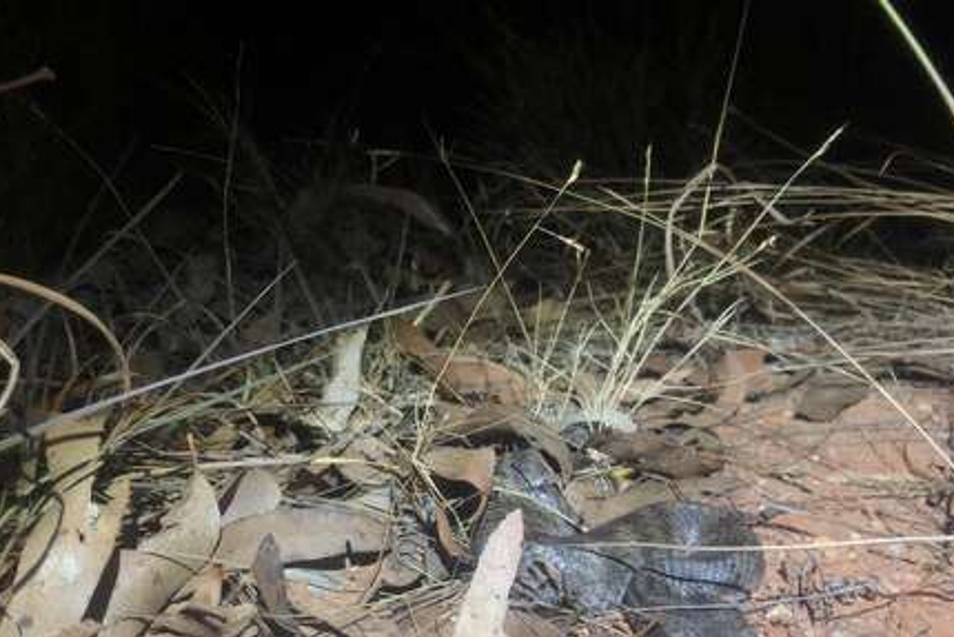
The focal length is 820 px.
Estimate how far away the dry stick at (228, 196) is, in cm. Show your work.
Endpoints: (237, 45), (226, 307)
Physical span ≈ 11.3 cm
Span in the image = √((237 - 226)² + (307 - 45)²) = 262 px
Depth = focal length × physical span / span in the image = 820 × 11.3 / 262 = 35.4 cm
